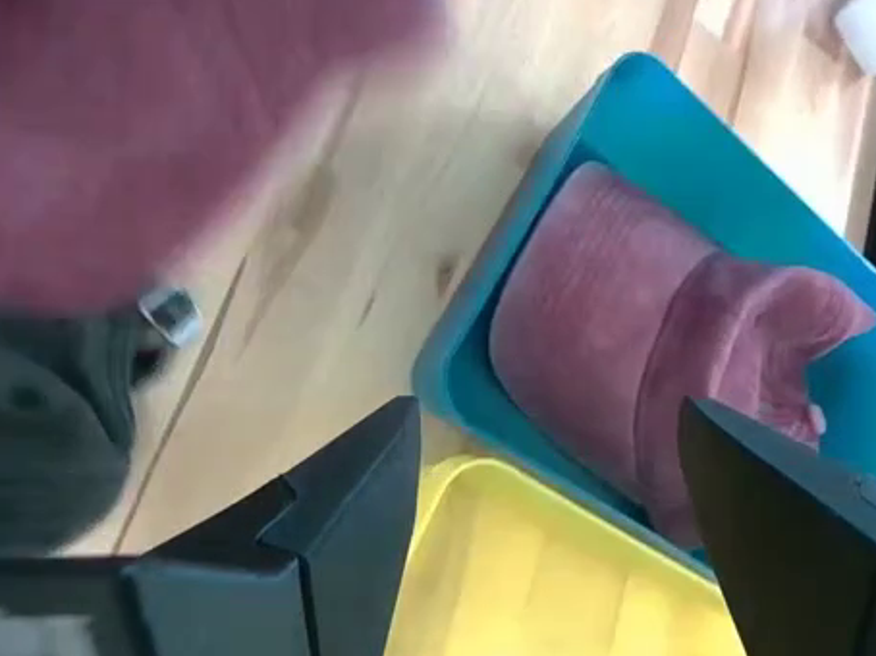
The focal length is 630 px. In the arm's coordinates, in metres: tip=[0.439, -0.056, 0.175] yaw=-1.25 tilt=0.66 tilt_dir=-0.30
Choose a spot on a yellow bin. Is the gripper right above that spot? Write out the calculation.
Yellow bin: at (527, 577)
Spot straight below the gripper: (357, 433)
Error right in the image ≈ 0.085 m
Error up in the image ≈ -0.069 m
Image right, in the arm's axes = (cos(yaw), sin(yaw)) = (cos(-1.25), sin(-1.25)) = (0.315, -0.949)
Image up, in the arm's axes = (-sin(yaw), cos(yaw)) = (0.949, 0.315)
Move = error right × image right + error up × image up = 0.085 × (0.315, -0.949) + (-0.069) × (0.949, 0.315) = (-0.039, -0.102) m
Target = tip + move = (0.439, -0.056) + (-0.039, -0.102) = (0.400, -0.158) m
Length of the move = √((-0.039)² + (-0.102)²) = 0.109 m
Lined up (within 0.02 m)? 0.109 ≥ 0.02, so no
